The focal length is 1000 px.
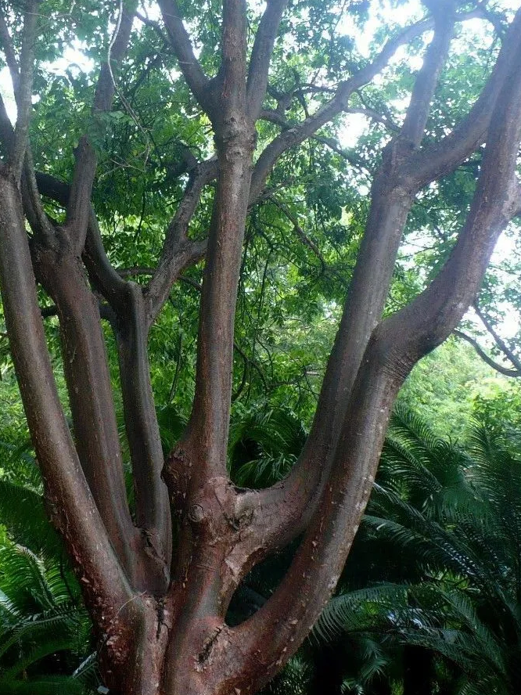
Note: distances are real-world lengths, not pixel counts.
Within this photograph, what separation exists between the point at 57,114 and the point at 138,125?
685 mm

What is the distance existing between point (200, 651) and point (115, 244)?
5308 mm

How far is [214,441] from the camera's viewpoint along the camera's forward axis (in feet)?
20.7

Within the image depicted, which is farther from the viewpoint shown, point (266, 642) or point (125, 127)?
point (125, 127)

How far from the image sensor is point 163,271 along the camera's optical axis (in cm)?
769

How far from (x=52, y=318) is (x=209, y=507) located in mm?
6567

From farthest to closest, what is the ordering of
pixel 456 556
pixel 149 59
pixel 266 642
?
pixel 149 59
pixel 456 556
pixel 266 642

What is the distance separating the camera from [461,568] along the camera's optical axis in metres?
7.46

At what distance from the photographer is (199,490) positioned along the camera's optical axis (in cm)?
618

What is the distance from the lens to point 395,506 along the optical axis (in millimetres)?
8013

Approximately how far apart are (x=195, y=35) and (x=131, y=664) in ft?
18.7

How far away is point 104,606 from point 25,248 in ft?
7.48

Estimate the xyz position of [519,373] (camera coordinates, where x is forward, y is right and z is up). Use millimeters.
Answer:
(9093, 2325, -240)

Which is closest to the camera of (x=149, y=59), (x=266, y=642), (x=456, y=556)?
(x=266, y=642)

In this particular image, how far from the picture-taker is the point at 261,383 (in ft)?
32.5

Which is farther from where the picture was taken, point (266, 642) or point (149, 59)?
point (149, 59)

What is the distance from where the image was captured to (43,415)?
6069mm

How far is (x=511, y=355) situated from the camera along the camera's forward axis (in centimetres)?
913

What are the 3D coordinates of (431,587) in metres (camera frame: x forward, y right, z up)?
(7.12, 1.22, -1.71)

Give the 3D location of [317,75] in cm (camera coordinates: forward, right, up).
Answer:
(931, 52, 249)

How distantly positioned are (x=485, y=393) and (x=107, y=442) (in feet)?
57.1

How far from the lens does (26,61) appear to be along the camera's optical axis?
245 inches

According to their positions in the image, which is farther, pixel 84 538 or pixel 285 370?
pixel 285 370
